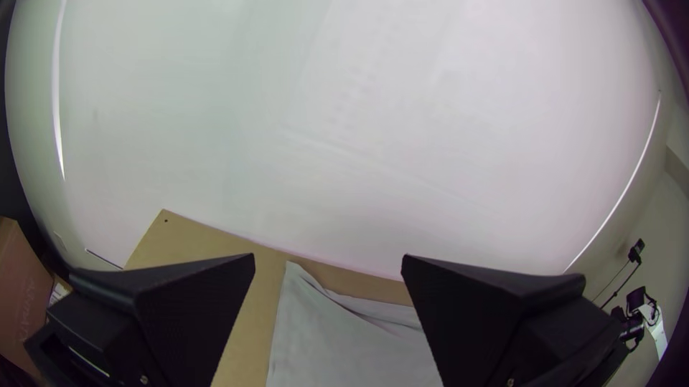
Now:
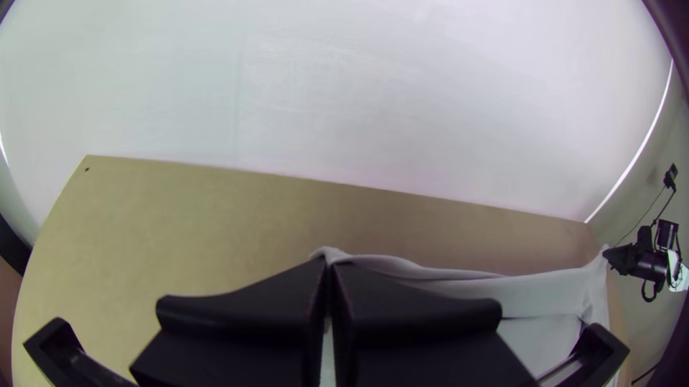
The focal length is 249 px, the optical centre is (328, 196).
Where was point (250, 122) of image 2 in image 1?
[273, 225]
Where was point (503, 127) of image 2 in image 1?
[417, 240]
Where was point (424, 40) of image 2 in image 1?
[365, 200]
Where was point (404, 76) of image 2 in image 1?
[353, 216]
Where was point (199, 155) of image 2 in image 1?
[241, 233]
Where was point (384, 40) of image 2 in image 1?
[344, 200]
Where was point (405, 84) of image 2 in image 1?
[353, 219]
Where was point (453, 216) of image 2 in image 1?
[377, 287]
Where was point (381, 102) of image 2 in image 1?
[340, 226]
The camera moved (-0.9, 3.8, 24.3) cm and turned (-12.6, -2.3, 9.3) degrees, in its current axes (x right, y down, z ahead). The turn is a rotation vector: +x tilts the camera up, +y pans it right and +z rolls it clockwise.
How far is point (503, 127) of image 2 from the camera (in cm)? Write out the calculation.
In image 1: (417, 240)
Lens distortion: too large to triangulate
Depth: about 24.4 cm
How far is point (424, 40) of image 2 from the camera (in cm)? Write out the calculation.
In image 1: (365, 200)
Lens distortion: too large to triangulate
Depth: about 17.3 cm
